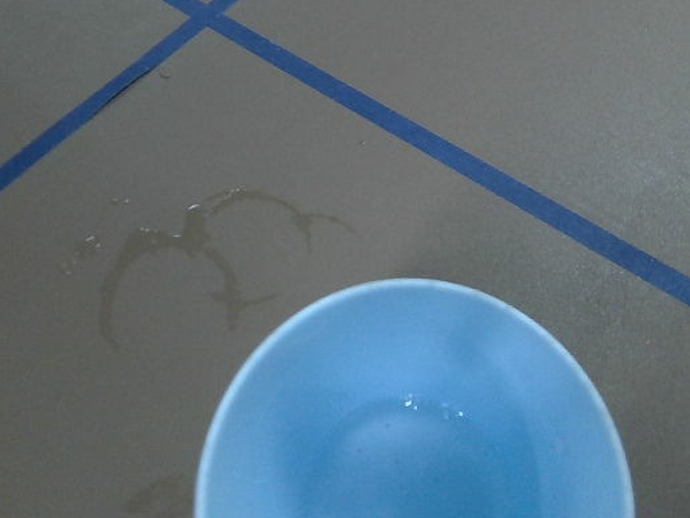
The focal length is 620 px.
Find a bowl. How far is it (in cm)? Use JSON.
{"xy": [404, 397], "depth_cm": 17.7}
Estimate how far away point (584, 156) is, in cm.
24.5
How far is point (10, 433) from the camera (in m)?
0.19
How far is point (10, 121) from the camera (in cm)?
25.8
